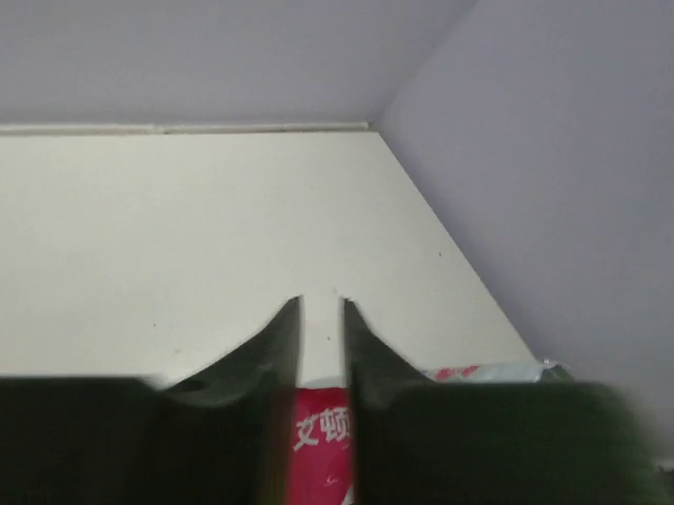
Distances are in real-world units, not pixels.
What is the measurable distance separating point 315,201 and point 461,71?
43.9 centimetres

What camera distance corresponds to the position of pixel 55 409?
0.032 m

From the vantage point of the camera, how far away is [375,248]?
746 mm

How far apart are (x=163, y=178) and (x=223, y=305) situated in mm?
198

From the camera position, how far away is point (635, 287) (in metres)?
0.745

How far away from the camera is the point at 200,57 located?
55.8 centimetres

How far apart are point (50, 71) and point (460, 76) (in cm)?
72.4

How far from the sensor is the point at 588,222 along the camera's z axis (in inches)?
30.36

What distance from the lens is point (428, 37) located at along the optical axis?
80.7cm

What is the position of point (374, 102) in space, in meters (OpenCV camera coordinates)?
(0.078, -0.350, 0.928)

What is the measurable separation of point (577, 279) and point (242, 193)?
2.153 feet

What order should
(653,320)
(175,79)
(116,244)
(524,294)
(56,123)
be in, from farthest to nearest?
(524,294) > (653,320) > (175,79) > (56,123) > (116,244)

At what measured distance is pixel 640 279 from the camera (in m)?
0.737

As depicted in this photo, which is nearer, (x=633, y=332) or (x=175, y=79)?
(x=175, y=79)

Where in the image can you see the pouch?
[495,370]

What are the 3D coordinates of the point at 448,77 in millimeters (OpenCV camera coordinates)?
(232, -386, 877)

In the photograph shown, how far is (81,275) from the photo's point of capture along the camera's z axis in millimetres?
432

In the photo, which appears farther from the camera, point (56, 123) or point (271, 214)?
point (271, 214)
